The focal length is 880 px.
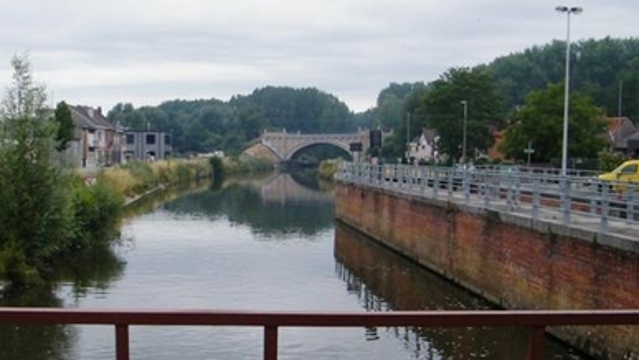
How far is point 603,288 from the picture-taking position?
17.0 metres

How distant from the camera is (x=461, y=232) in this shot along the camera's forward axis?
1079 inches

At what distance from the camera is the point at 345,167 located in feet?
203

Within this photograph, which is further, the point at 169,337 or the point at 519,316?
the point at 169,337

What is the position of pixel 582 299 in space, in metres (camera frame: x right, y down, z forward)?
(5.29, 2.42, 18.01)

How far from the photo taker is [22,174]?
88.5 feet

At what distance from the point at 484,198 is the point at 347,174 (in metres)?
30.3

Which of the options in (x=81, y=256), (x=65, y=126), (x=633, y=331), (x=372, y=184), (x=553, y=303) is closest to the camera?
(x=633, y=331)

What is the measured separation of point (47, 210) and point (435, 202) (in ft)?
43.0

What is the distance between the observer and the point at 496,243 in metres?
24.0

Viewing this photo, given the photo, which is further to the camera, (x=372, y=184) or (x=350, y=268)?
(x=372, y=184)

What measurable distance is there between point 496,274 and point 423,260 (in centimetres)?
837

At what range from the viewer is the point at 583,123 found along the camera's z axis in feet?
199

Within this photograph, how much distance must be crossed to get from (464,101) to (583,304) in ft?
199

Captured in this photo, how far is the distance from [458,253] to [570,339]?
993cm

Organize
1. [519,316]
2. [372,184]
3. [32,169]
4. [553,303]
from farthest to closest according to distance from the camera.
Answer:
1. [372,184]
2. [32,169]
3. [553,303]
4. [519,316]

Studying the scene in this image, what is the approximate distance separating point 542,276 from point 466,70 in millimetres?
62631

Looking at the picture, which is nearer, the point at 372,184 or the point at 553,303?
the point at 553,303

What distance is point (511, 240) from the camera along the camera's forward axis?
2272 cm

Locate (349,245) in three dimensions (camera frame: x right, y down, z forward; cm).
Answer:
(134, 296, 3987)

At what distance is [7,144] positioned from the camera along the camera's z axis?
27.2 m

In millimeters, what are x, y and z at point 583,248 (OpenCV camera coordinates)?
(5343, 1396, 18133)

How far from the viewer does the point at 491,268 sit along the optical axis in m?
24.2
